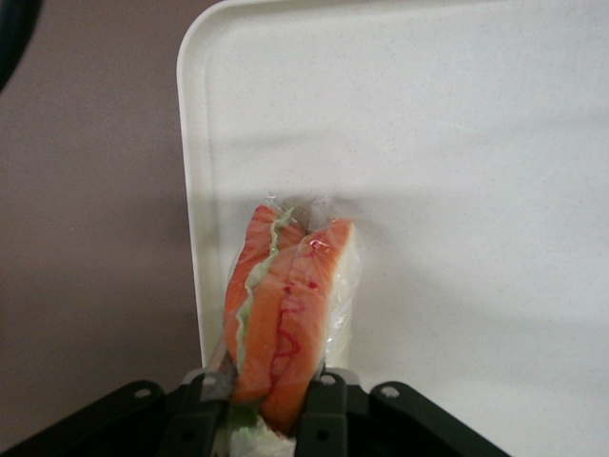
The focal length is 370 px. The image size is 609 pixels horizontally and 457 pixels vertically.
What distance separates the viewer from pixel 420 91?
0.181 metres

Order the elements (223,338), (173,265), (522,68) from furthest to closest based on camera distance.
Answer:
1. (173,265)
2. (522,68)
3. (223,338)

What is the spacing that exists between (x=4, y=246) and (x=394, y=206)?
0.268m

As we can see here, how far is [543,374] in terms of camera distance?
19.5cm

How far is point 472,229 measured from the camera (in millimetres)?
189

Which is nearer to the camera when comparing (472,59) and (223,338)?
(223,338)

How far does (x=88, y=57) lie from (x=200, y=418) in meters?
0.221

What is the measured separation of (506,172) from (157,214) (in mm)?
197

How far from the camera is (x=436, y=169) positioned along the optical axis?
18.7 centimetres

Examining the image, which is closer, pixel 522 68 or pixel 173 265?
pixel 522 68

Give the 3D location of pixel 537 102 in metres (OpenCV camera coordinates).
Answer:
(0.107, -0.061, 0.171)

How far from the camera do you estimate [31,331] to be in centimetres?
26.9

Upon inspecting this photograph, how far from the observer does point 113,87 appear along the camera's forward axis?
217 mm

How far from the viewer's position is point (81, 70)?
0.719 feet

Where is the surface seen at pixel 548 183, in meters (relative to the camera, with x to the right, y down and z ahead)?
(0.117, -0.024, 0.177)

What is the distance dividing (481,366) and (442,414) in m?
0.120

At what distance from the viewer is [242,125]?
0.203 m

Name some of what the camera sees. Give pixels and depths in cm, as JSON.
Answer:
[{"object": "sandwich", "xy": [290, 313], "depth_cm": 12.5}]
